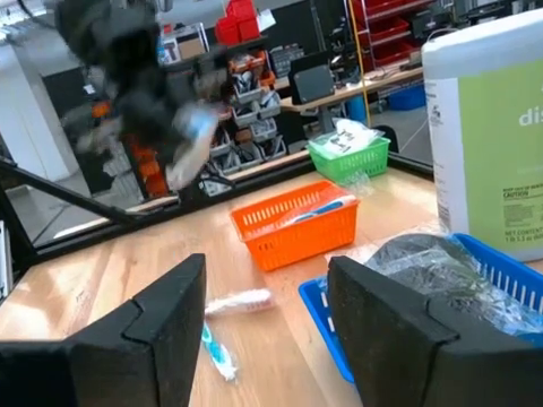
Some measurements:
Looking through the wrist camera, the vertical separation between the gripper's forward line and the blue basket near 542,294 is 8 cm down.
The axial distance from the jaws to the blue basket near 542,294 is 11 cm.
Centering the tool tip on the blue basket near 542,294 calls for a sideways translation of 20 cm right.
